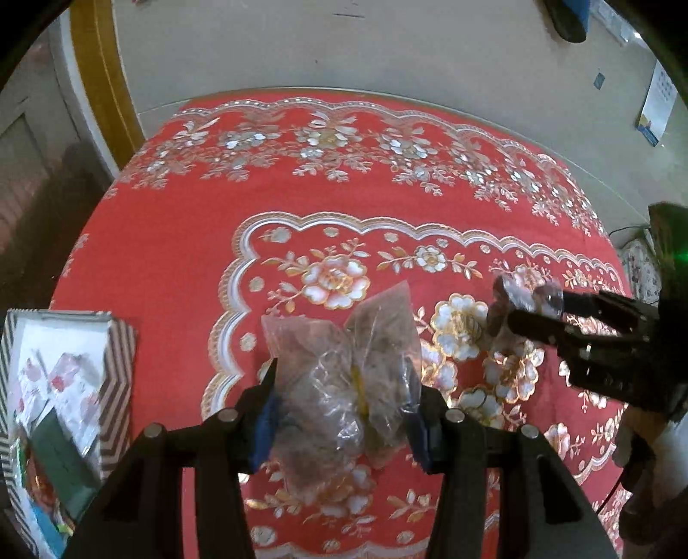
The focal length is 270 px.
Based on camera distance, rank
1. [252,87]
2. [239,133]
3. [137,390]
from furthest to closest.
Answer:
[252,87]
[239,133]
[137,390]

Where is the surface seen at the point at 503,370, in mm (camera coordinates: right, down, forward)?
(131, 60, 176)

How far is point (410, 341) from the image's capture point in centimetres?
10.6

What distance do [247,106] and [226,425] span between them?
437 mm

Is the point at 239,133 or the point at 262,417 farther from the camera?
the point at 239,133

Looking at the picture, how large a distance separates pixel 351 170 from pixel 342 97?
221 millimetres

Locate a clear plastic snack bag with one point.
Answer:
(344, 366)

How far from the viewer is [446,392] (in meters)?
0.17

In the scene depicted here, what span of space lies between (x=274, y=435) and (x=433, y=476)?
0.12m

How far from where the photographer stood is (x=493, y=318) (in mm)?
175

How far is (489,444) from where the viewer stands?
0.212 ft

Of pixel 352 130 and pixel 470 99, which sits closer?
pixel 352 130

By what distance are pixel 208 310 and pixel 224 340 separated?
0.03m

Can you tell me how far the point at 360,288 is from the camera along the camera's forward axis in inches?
7.69

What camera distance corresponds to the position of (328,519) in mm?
122

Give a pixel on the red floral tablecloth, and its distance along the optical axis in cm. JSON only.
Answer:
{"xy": [172, 258], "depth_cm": 19.1}

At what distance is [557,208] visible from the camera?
291 millimetres

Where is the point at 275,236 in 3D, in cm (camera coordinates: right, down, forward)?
(-5.3, -4.8, 20.9)

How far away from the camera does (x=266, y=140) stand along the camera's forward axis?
273mm
